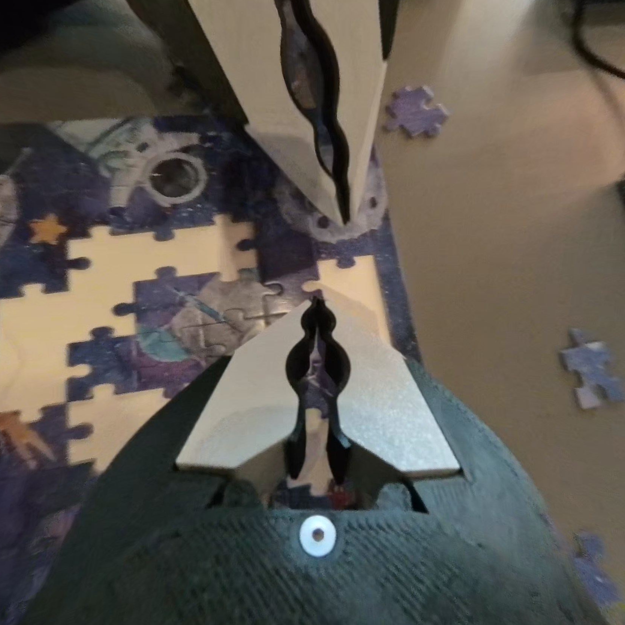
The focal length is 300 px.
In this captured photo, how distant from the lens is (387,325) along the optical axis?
0.16 meters

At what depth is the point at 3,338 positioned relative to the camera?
0.468 ft

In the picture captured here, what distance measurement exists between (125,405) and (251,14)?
0.518ft

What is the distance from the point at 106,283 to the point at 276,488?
12.9 cm

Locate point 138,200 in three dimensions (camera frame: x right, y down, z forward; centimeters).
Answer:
(-9.2, -5.8, 16.5)

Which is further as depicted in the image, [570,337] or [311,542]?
[570,337]

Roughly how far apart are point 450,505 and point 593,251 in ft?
0.66

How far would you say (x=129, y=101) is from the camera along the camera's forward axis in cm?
18.0

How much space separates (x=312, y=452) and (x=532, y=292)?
14.9cm

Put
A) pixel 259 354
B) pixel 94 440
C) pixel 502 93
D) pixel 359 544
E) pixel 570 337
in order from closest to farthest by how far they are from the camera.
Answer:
pixel 359 544
pixel 259 354
pixel 94 440
pixel 570 337
pixel 502 93

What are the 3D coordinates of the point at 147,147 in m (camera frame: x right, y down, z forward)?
(-0.090, -0.089, 0.173)

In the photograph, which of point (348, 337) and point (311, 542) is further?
point (348, 337)

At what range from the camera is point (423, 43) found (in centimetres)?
20.7

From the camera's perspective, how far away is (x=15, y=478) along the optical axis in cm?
12.8

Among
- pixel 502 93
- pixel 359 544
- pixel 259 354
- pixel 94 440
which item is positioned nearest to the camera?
pixel 359 544

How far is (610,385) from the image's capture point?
15.7cm

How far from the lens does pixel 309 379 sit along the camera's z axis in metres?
0.15

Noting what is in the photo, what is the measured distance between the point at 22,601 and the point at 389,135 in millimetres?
284

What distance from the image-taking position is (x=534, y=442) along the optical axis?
5.80 inches

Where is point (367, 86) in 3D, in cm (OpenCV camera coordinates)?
(2.2, -8.7, 12.2)

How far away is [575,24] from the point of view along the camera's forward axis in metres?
0.21

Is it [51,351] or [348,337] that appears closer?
[348,337]

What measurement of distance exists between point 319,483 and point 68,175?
7.97 inches
